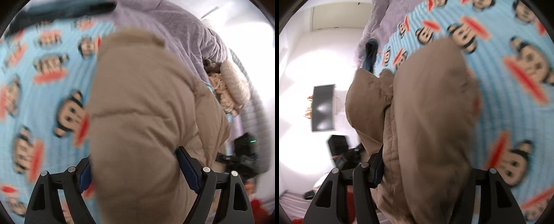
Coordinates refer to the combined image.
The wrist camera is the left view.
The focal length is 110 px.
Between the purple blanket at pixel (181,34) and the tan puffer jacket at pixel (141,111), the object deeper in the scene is the purple blanket.
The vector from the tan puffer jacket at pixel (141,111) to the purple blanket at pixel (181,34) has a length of 72.3 centimetres.
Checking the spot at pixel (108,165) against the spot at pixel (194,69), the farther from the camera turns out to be the spot at pixel (194,69).
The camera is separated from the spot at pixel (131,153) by 8.5 centimetres.
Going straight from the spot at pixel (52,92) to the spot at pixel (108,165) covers 16.5 centimetres.
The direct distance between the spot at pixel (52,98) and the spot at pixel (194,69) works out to 64.8 centimetres.
